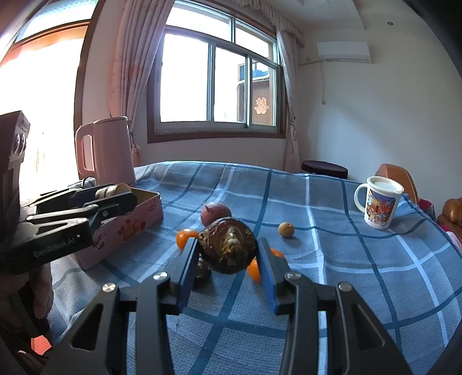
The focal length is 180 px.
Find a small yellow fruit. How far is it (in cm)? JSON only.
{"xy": [286, 229], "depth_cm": 27.2}
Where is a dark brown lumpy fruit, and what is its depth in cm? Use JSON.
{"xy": [228, 242], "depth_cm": 10.7}
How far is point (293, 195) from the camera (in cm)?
41.3
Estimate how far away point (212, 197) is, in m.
0.418
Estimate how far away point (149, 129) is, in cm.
113.6
